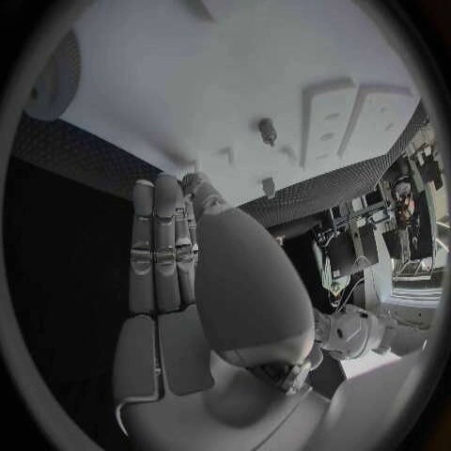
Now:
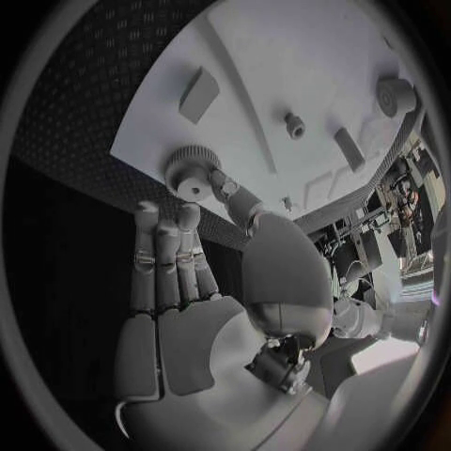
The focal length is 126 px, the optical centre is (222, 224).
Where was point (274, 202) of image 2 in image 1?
[241, 130]
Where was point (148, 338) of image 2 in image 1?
on the gripper
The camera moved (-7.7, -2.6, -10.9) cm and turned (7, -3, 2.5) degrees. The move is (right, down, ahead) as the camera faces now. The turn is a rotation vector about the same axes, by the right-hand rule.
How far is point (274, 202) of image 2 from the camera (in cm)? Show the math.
Match in image 1: (241, 130)
Lens distortion: too large to triangulate
Depth by eye ≈ 22.2 cm
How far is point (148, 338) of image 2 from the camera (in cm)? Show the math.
Match in image 1: it moves with the camera, so can't triangulate
Depth by eye ≈ 5.5 cm
